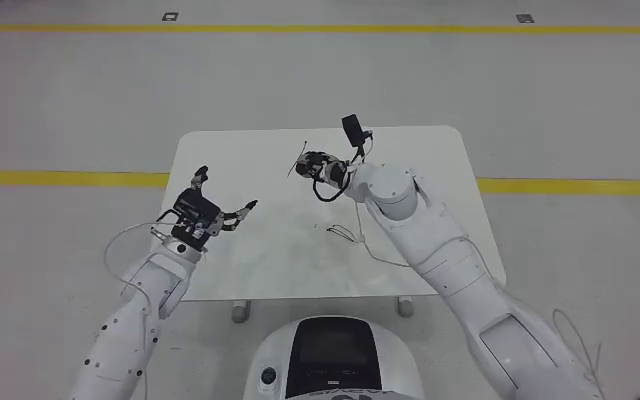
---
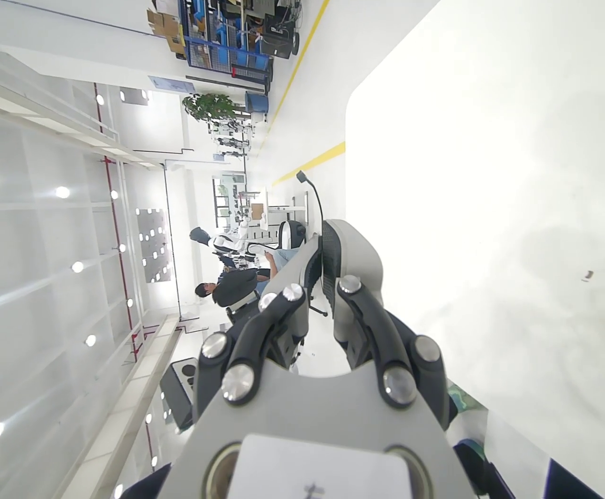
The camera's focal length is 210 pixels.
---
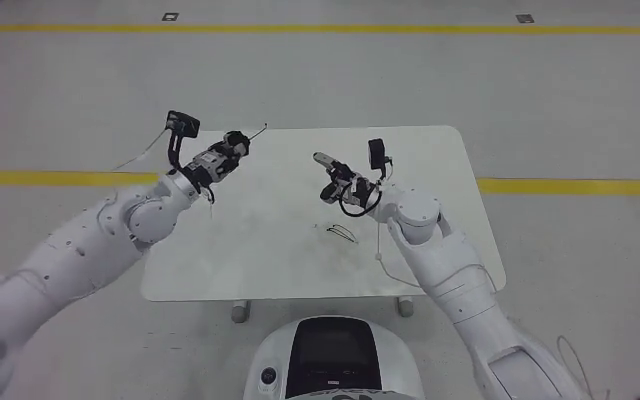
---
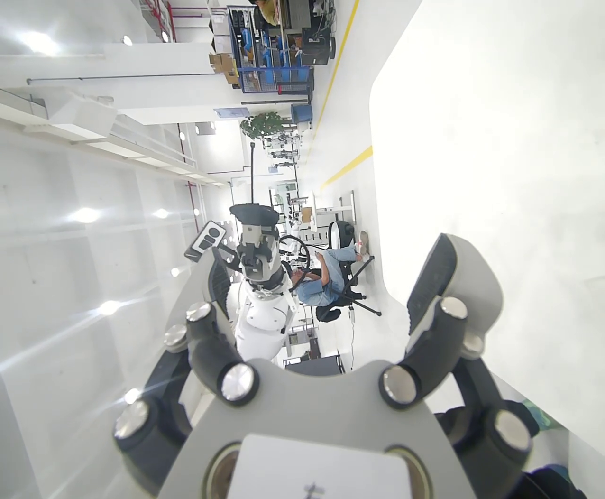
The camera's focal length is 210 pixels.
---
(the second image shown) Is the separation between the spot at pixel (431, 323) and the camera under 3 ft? Yes
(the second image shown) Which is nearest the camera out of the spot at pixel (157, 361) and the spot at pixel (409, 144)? The spot at pixel (409, 144)
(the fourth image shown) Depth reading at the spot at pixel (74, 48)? 11.7 ft
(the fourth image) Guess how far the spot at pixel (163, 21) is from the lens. 17.0 ft
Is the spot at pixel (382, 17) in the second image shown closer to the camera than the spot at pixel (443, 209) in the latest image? No
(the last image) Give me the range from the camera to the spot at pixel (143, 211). 16.9 ft
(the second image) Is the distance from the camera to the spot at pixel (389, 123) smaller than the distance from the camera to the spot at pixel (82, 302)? Yes
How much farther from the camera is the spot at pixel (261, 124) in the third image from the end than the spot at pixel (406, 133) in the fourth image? 15.7 ft
